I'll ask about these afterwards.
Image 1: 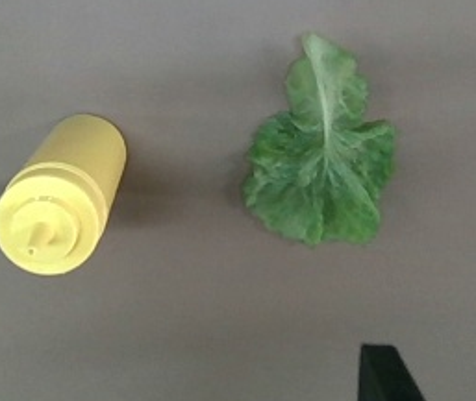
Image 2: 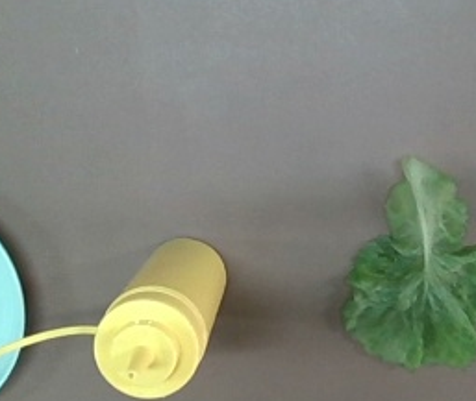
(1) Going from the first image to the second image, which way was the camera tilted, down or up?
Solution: up
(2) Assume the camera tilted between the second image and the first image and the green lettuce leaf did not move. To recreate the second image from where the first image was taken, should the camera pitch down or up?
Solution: up
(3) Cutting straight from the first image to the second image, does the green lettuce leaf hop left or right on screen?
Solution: right
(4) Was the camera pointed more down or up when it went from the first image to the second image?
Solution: up
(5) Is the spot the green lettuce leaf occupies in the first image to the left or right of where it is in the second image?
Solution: left
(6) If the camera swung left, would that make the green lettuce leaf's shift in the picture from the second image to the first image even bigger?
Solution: no
